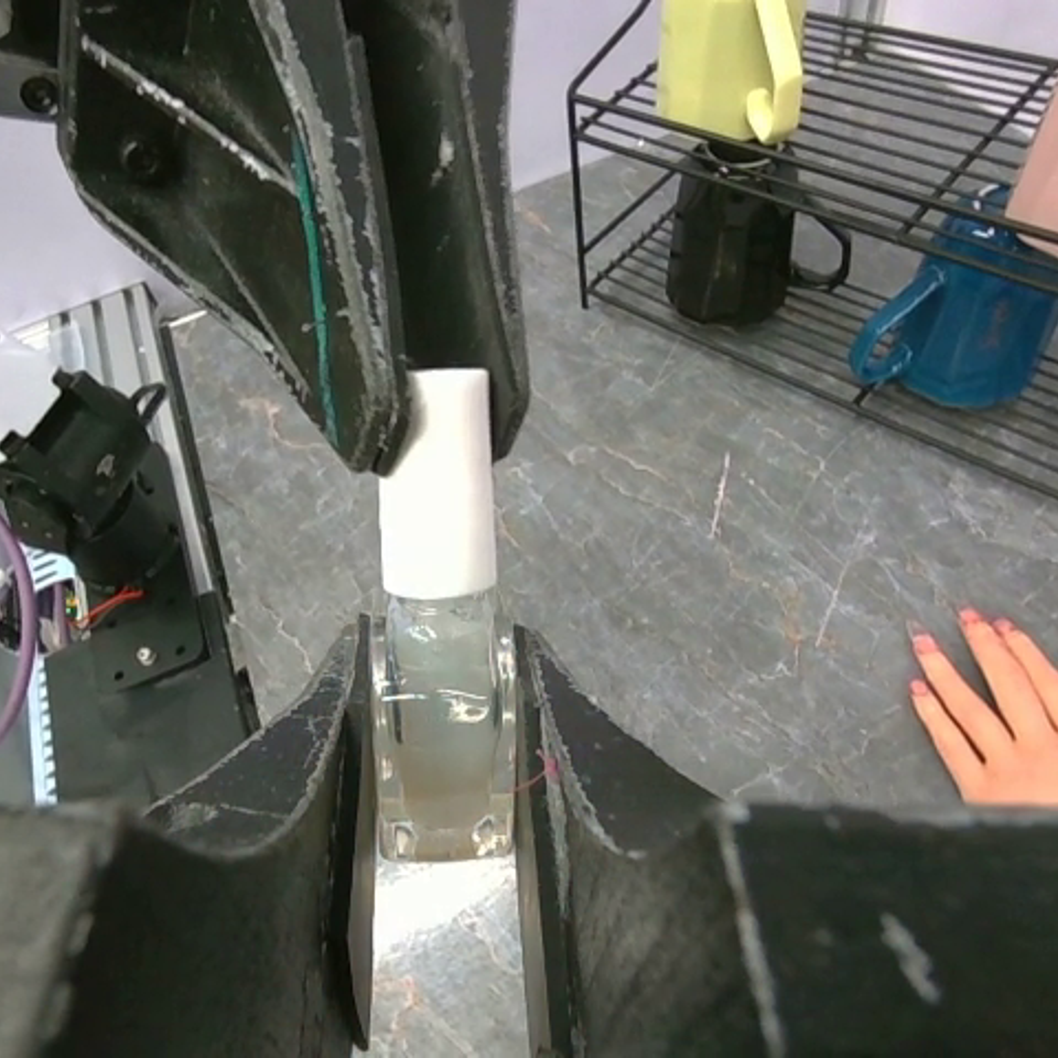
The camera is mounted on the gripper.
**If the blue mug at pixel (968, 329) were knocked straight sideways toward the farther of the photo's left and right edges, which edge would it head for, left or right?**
Left.

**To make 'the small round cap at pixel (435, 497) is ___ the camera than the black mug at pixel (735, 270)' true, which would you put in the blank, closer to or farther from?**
Closer to.

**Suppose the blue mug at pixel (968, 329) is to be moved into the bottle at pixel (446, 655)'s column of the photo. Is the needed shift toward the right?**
No.

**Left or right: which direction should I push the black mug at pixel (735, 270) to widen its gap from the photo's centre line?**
Right.

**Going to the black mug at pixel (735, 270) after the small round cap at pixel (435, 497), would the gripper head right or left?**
Right.

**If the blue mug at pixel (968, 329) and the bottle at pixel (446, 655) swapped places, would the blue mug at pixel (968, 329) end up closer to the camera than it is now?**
Yes.

